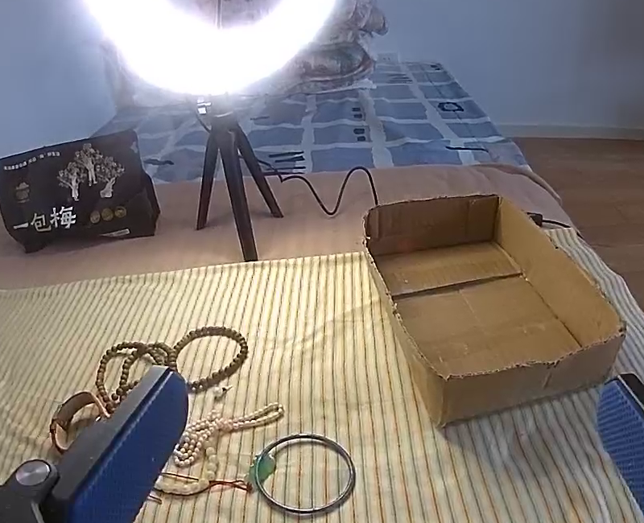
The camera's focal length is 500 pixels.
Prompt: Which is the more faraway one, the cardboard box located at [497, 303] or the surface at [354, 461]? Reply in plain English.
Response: Between the cardboard box located at [497, 303] and the surface at [354, 461], the greater distance from the camera belongs to the cardboard box located at [497, 303].

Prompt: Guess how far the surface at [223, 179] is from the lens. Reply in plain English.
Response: By my estimate, the surface at [223, 179] is 80.5 cm from the camera.

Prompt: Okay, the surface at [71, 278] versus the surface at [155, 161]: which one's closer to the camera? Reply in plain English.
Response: Of the surface at [71, 278] and the surface at [155, 161], nearest the camera position is the surface at [71, 278].

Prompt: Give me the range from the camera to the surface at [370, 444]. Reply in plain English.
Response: The distance between the lens and the surface at [370, 444] is 35.8 cm.

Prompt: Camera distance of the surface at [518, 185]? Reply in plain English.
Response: In this image, the depth of the surface at [518, 185] is roughly 71.5 cm.

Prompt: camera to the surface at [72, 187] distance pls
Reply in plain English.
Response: In camera coordinates, the surface at [72, 187] has a depth of 61.3 cm.

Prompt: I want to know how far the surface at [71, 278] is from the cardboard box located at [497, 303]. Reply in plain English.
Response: The straight-line distance between the surface at [71, 278] and the cardboard box located at [497, 303] is 50.6 cm.

